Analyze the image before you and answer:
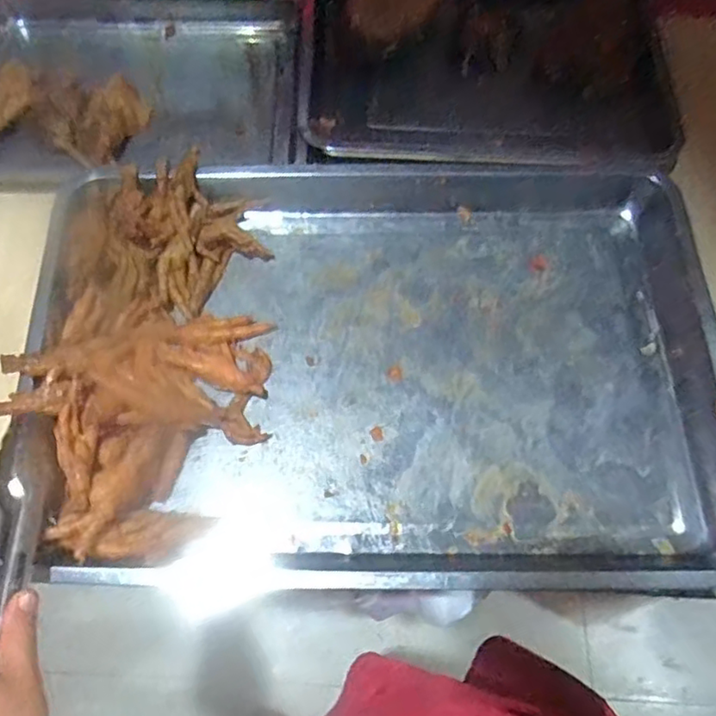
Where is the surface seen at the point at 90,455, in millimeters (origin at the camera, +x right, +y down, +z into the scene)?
(-205, 75, 464)

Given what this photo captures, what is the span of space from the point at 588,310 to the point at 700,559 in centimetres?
23.6

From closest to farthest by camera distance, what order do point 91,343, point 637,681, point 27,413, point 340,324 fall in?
1. point 27,413
2. point 91,343
3. point 340,324
4. point 637,681

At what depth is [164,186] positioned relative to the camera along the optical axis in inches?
23.29

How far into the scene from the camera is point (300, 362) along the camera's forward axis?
578 mm

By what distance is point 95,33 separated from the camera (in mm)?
751

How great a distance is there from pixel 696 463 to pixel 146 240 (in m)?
0.515

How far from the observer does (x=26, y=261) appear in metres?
0.618

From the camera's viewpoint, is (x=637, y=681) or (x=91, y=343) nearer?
(x=91, y=343)

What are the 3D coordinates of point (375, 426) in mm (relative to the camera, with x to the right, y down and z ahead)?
(13, 60, 555)

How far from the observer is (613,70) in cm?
70.1

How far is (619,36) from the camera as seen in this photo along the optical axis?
710mm

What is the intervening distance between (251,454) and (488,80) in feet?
1.629

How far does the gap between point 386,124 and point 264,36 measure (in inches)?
7.75

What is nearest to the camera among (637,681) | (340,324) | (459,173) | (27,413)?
(27,413)

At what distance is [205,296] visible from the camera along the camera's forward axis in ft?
1.931

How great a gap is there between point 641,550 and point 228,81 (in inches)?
25.93

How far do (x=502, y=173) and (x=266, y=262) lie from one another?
0.255 m

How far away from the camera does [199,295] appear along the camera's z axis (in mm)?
584

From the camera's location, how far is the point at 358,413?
56.0 centimetres

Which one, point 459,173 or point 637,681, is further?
point 637,681

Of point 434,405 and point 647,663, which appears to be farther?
point 647,663

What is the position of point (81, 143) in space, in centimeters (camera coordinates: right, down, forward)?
(-28.6, -22.1, 64.0)
